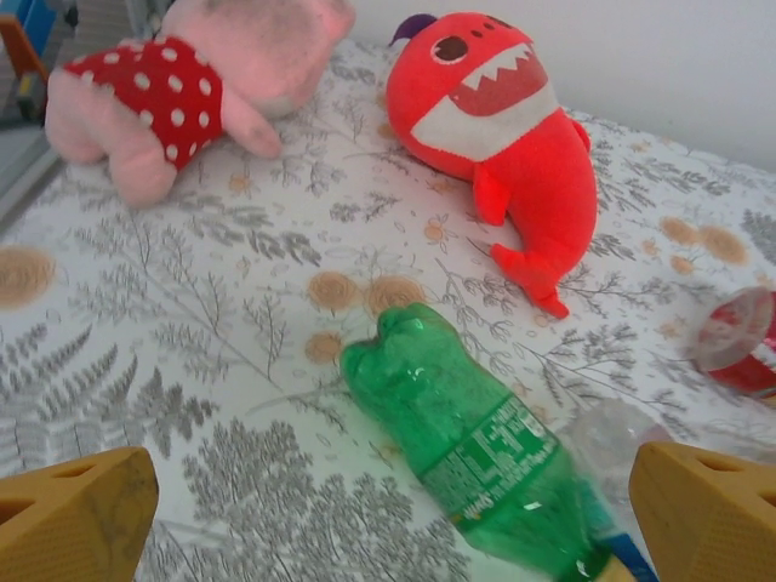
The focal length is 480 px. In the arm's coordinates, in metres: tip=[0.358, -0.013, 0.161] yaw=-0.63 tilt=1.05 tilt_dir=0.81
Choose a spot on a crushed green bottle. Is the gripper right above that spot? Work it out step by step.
Crushed green bottle: pixel (467, 461)
Where the gripper would land: (321, 551)
Gap right in the image ≈ 0.053 m
Gap up in the image ≈ 0.029 m
Image right, in the arm's axes = (cos(yaw), sin(yaw)) = (cos(-0.63), sin(-0.63)) = (0.808, -0.589)
Image up, in the arm's axes = (-sin(yaw), cos(yaw)) = (0.589, 0.808)
Move = gap right · image right + gap up · image up = 0.053 · (0.808, -0.589) + 0.029 · (0.589, 0.808) = (0.060, -0.008) m
Goal = tip + move = (0.358, -0.013) + (0.060, -0.008) = (0.418, -0.021) m
Length of the move = √(0.060² + (-0.008)²) = 0.061 m
Lined up (within 0.02 m)? 0.061 ≥ 0.02, so no
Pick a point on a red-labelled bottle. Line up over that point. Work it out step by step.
Red-labelled bottle: pixel (742, 346)
Where the gripper would land: (321, 551)
Gap right in the image ≈ 0.237 m
Gap up in the image ≈ 0.106 m
Image right, in the arm's axes = (cos(yaw), sin(yaw)) = (cos(-0.63), sin(-0.63)) = (0.808, -0.589)
Image up, in the arm's axes = (-sin(yaw), cos(yaw)) = (0.589, 0.808)
Move = gap right · image right + gap up · image up = 0.237 · (0.808, -0.589) + 0.106 · (0.589, 0.808) = (0.254, -0.054) m
Goal = tip + move = (0.358, -0.013) + (0.254, -0.054) = (0.612, -0.067) m
Length of the move = √(0.254² + (-0.054)²) = 0.260 m
Already lined up (within 0.02 m)? 0.260 ≥ 0.02, so no
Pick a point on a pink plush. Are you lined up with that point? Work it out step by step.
Pink plush: pixel (200, 79)
Where the gripper would land: (321, 551)
Gap right in the image ≈ -0.098 m
Gap up in the image ≈ 0.252 m
Image right, in the arm's axes = (cos(yaw), sin(yaw)) = (cos(-0.63), sin(-0.63)) = (0.808, -0.589)
Image up, in the arm's axes = (-sin(yaw), cos(yaw)) = (0.589, 0.808)
Move = gap right · image right + gap up · image up = -0.098 · (0.808, -0.589) + 0.252 · (0.589, 0.808) = (0.069, 0.261) m
Goal = tip + move = (0.358, -0.013) + (0.069, 0.261) = (0.427, 0.248) m
Length of the move = √(0.069² + 0.261²) = 0.270 m
Lined up (within 0.02 m)? 0.270 ≥ 0.02, so no
